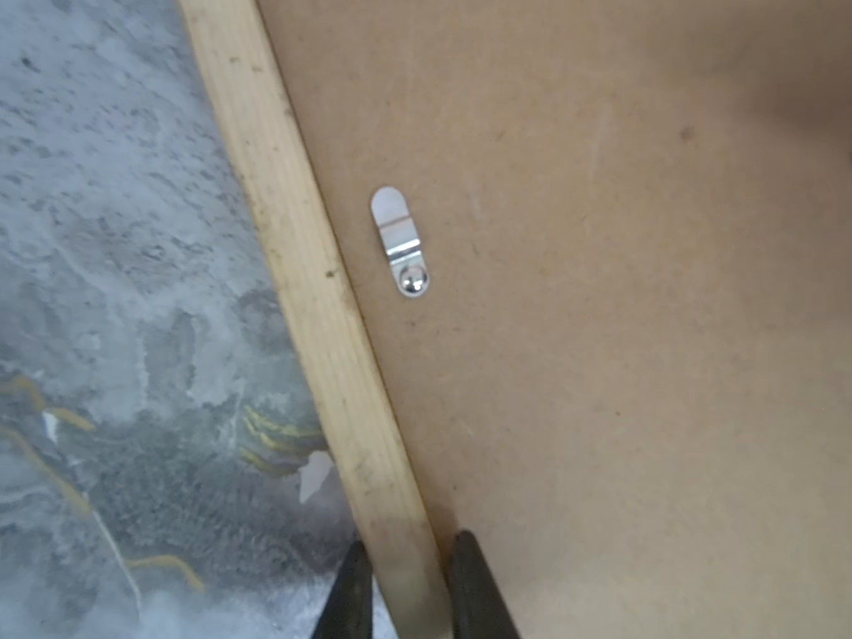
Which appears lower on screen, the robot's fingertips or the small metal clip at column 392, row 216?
the robot's fingertips
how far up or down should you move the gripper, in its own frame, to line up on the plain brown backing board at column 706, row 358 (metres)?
up by 0.033 metres
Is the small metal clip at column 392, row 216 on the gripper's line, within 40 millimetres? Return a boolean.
false
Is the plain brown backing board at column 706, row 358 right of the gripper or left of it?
right
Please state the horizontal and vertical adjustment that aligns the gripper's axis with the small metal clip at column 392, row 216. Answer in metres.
left by 0.003 metres, up by 0.064 metres
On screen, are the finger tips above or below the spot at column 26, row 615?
above
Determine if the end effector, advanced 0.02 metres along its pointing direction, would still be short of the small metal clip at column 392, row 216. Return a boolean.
true
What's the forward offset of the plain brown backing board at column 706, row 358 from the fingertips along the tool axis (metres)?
0.028 metres
